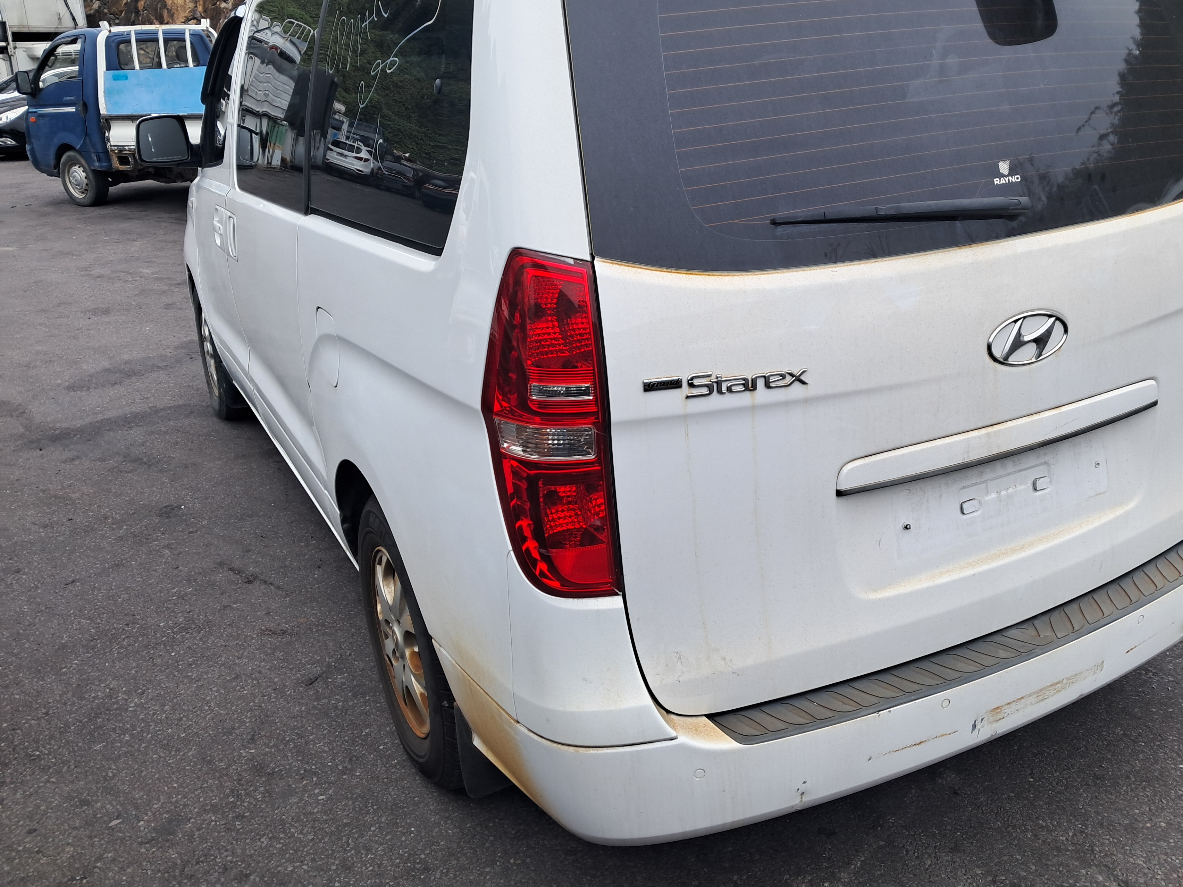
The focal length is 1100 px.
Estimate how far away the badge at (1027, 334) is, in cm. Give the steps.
Edge pixels: (987, 350), (1066, 327)
Actual span ≈ 14.0 cm
Apparent span = √((1066 − 987)² + (350 − 327)²) = 82 px
Depth = focal length × actual span / apparent span = 1100 × 14.0 / 82 = 187.8 cm
